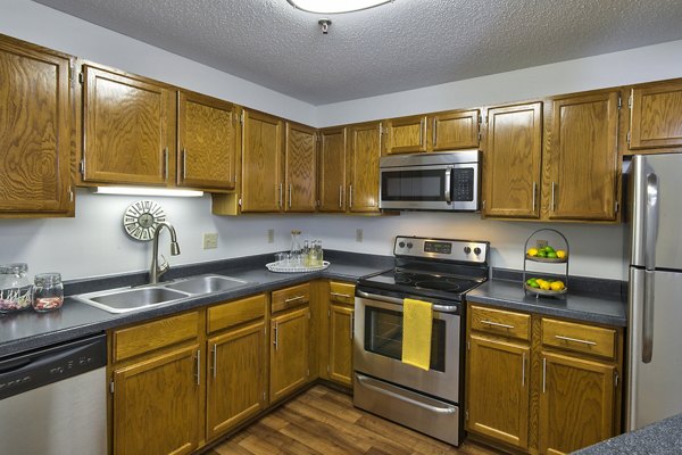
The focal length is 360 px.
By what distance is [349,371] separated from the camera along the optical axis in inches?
108

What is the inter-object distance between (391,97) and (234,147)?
146cm

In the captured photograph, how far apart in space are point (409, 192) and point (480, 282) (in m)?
0.80

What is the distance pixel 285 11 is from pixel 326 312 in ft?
6.60

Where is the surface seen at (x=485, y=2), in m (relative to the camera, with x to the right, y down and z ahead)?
(0.71, -1.10, 1.79)

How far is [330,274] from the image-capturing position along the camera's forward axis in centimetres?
279

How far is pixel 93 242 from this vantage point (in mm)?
2094

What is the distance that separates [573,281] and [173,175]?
2614 millimetres

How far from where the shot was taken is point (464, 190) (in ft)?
8.00

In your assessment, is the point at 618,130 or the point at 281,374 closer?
the point at 618,130

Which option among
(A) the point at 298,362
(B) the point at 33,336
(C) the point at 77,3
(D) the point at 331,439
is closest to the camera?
(B) the point at 33,336

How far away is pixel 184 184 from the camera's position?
220 centimetres

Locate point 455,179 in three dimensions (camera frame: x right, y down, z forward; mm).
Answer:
(773, -327, 2465)

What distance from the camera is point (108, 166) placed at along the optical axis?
73.1 inches

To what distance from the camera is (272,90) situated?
3.18 metres

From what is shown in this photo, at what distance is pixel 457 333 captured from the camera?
7.16ft

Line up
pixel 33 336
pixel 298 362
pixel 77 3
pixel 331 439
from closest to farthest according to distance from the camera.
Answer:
pixel 33 336, pixel 77 3, pixel 331 439, pixel 298 362

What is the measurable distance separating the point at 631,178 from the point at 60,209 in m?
2.75

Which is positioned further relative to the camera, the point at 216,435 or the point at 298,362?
the point at 298,362

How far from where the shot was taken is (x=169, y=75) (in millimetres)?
2436

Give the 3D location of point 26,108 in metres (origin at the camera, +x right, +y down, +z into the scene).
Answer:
(-1.37, -0.52, 1.58)

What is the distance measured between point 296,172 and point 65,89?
1606 millimetres

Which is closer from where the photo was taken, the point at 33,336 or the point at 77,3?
the point at 33,336
